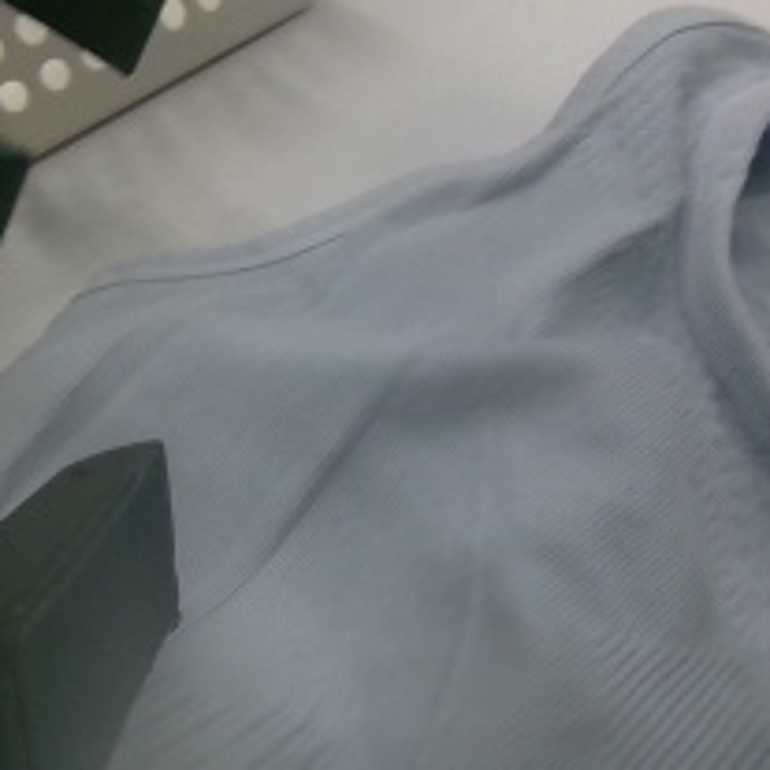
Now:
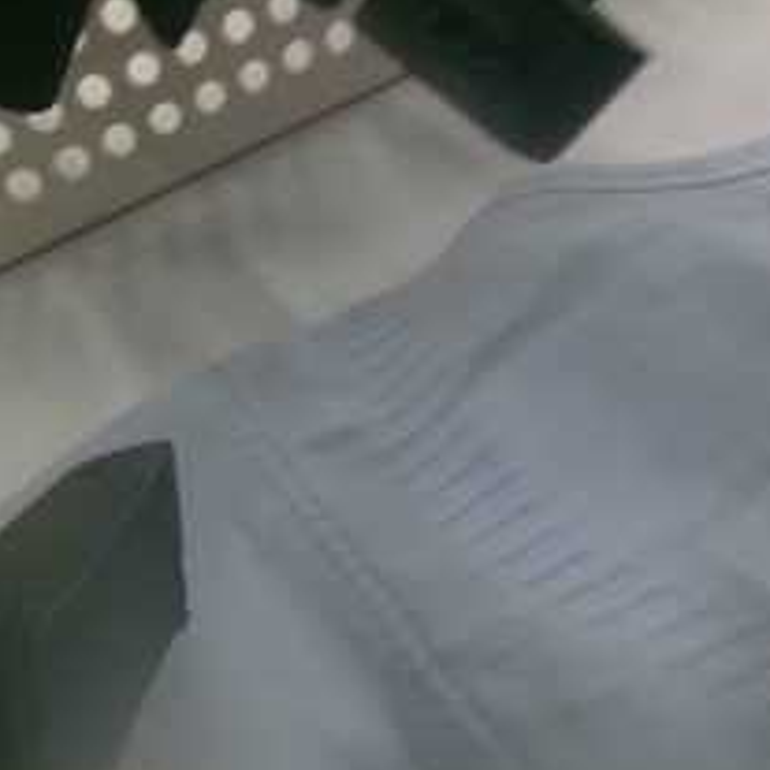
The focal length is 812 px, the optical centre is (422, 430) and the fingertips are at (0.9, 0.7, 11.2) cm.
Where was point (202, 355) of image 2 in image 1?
out of view
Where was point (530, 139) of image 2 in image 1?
out of view
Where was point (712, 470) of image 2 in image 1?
[224, 556]
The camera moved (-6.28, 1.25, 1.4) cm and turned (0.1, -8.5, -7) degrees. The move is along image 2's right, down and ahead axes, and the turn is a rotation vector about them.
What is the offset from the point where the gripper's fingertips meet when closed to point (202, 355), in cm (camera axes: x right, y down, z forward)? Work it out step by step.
Same point in image 1: out of view, so can't triangulate
Depth by eye: about 20.9 cm
Right of the camera = (x - centre x) * depth / focal length = (202 - 422) * 20.9 / 812 = -5.7 cm
Down from the camera = (y - centre y) * depth / focal length = (355 - 430) * 20.9 / 812 = -1.9 cm
Offset = (right, down, depth) - fingertips = (-5.7, -1.9, 20.9) - (0.9, 0.7, 11.2) = (-6.6, -2.6, 9.7) cm
Between the fingers? no
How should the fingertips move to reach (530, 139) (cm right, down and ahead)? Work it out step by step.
Same point in image 1: out of view, so can't triangulate
Depth by eye: about 11.9 cm
Right of the camera = (x - centre x) * depth / focal length = (530 - 422) * 11.9 / 812 = 1.6 cm
Down from the camera = (y - centre y) * depth / focal length = (139 - 430) * 11.9 / 812 = -4.3 cm
Offset = (right, down, depth) - fingertips = (1.6, -4.3, 11.9) - (0.9, 0.7, 11.2) = (0.7, -5.0, 0.7) cm
Between the fingers? no
